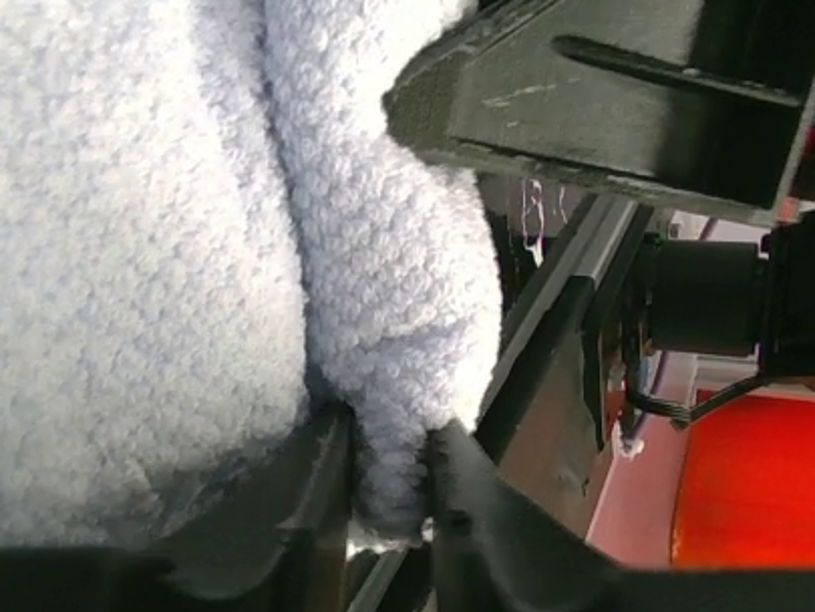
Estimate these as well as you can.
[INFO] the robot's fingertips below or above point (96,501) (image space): Above.
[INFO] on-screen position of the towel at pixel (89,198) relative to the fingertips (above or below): Above.
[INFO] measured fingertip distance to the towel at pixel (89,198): 7 cm.
